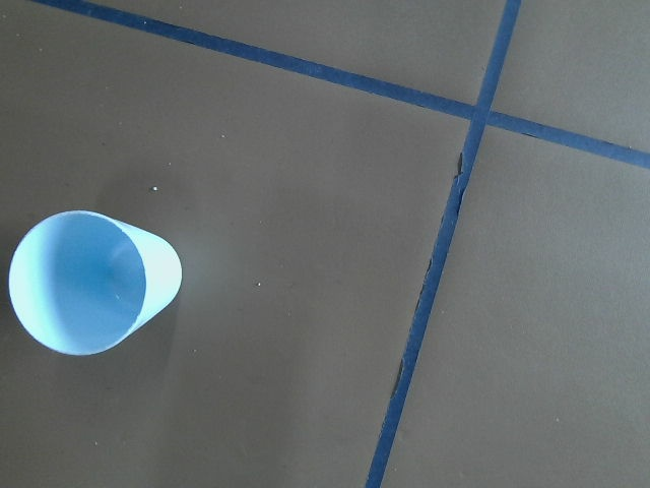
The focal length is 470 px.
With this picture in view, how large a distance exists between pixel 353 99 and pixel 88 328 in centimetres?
22.5

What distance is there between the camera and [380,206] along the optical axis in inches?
12.85

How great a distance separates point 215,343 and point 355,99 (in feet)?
0.646

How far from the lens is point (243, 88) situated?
32.9cm

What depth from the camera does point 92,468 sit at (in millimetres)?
333

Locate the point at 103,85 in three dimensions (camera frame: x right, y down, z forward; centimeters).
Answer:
(-15.9, -11.1, 33.3)

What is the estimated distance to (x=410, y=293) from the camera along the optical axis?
32.6 centimetres

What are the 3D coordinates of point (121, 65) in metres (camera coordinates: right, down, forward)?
(-0.145, -0.125, 0.333)

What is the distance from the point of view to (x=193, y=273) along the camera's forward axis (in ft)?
1.087

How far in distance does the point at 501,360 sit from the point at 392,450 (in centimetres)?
9.8

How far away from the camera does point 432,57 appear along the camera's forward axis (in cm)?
32.4

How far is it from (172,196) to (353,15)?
179 millimetres

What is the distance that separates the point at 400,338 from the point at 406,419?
0.186 feet

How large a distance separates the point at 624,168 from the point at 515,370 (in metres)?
0.157

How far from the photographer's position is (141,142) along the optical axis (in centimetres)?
33.3

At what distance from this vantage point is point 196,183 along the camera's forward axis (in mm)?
331

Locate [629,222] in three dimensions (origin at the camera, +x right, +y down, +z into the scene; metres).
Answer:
(0.207, -0.014, 0.320)

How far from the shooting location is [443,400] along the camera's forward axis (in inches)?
12.80
